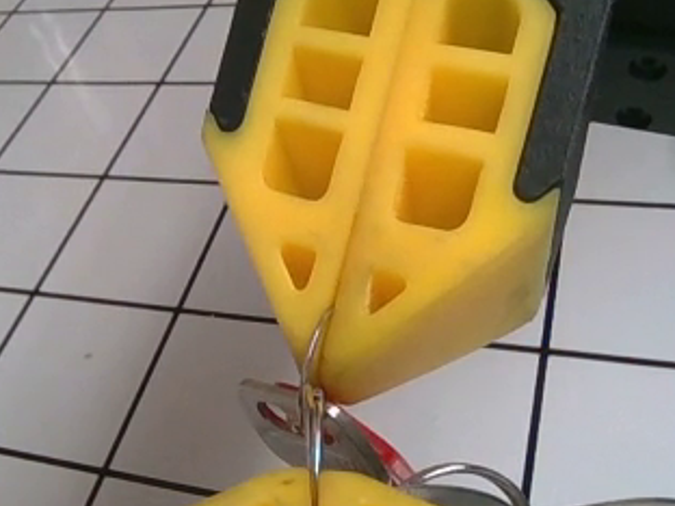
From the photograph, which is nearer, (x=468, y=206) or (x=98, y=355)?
(x=468, y=206)

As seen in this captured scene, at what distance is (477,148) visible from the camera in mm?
113

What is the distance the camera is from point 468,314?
4.72 inches

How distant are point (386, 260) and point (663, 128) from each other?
0.082 meters

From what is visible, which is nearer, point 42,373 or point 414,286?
point 414,286

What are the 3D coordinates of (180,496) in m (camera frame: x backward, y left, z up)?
(-0.408, 0.074, -0.115)

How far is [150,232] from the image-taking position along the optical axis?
1.737 feet

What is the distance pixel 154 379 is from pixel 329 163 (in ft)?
1.161

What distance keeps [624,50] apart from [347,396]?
8.3 centimetres

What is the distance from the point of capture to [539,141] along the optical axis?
4.37 inches

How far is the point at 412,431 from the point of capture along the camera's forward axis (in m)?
0.406

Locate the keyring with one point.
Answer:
[314,394]

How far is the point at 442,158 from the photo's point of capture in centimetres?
11.5

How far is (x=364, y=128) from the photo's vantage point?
4.59 inches

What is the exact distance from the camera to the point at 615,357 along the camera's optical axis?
0.410 m

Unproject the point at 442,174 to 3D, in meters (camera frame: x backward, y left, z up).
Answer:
(-0.117, -0.014, 0.011)

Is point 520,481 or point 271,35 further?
point 520,481

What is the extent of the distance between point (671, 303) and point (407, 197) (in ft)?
1.114
